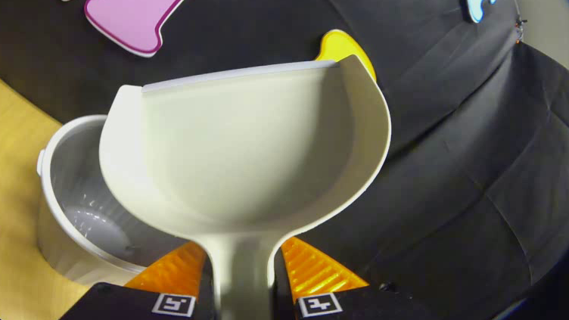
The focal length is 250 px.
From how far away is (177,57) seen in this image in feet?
0.878

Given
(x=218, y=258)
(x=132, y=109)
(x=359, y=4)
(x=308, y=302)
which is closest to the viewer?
(x=308, y=302)

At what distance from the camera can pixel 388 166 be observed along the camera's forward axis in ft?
1.904

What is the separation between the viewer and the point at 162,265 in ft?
0.310

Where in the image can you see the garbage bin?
(81, 213)

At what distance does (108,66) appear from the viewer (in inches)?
9.54

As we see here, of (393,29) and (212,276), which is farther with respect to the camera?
(393,29)

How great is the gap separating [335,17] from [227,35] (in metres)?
0.165

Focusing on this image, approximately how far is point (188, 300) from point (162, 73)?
314mm

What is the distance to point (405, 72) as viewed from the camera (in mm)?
405

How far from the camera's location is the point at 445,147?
21.63 inches

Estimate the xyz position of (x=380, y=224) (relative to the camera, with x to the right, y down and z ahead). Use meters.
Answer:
(0.258, 0.198, 0.593)

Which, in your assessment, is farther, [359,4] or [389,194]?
[389,194]

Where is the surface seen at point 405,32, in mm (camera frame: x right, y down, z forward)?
(233, -244, 342)

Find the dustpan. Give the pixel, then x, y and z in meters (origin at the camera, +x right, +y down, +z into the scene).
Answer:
[244, 153], at (-0.026, -0.005, 0.154)

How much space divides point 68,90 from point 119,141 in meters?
0.271

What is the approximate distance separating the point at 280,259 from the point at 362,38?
1.216 ft

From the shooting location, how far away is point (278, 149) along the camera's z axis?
15.5 centimetres

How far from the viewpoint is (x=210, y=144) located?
0.505 ft
